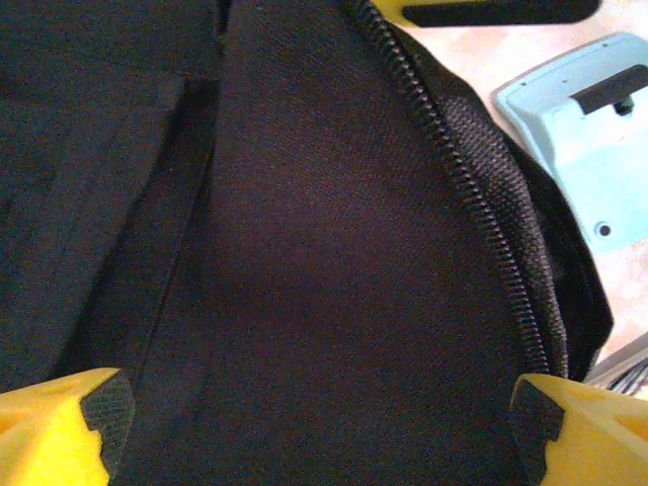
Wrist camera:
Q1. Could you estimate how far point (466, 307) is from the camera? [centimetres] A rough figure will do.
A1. 12

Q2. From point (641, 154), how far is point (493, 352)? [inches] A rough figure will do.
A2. 10

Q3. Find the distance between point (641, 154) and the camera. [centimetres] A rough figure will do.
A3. 28

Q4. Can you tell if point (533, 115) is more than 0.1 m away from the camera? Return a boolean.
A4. True

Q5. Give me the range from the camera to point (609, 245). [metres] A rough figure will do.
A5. 0.28

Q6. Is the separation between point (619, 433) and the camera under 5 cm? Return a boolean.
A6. False

